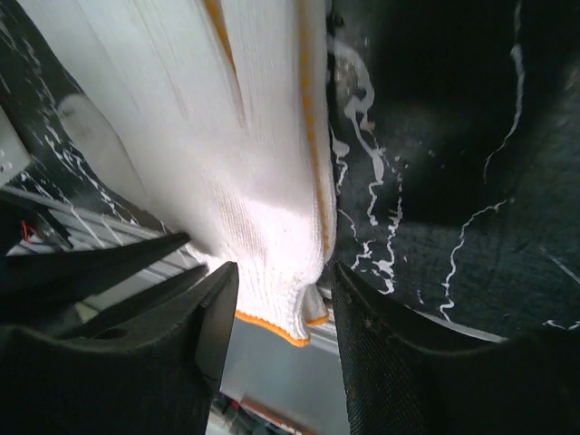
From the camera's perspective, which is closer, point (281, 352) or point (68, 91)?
point (68, 91)

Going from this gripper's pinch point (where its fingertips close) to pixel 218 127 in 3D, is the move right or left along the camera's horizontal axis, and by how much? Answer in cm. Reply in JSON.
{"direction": "left", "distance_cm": 2.5}

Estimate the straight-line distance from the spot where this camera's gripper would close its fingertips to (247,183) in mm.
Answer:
39

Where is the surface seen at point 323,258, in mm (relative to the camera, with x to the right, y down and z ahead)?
(16, 18, 173)

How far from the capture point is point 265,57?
0.106m

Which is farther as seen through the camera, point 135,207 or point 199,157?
point 135,207

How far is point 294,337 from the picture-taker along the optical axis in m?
0.222

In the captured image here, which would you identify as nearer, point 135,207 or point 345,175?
point 345,175

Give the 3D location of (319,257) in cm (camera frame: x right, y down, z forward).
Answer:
(1.4, 1.7, 17.1)

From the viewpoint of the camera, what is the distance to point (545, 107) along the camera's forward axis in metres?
0.092

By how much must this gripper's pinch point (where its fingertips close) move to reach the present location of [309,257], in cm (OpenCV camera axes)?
(1.2, -0.2, 2.4)

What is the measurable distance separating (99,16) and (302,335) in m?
0.190

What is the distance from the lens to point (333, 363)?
0.308m

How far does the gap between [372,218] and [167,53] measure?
103 millimetres

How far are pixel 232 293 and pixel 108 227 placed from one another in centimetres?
25.4

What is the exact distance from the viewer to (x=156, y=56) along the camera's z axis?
12.7cm

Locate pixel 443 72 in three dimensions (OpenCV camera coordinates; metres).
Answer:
(0.042, -0.041, 0.098)

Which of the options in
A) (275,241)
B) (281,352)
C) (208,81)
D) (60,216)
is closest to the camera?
(208,81)

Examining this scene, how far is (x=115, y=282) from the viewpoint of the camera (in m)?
0.194

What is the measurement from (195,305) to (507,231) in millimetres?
109

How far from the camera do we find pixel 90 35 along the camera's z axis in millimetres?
135

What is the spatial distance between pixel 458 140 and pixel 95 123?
17.2 centimetres

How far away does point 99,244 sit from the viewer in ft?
1.272

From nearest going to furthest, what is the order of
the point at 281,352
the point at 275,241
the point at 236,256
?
the point at 275,241 → the point at 236,256 → the point at 281,352

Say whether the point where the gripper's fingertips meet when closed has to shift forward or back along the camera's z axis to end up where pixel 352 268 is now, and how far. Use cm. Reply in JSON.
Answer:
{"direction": "forward", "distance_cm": 4.0}

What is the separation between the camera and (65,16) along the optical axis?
134 mm
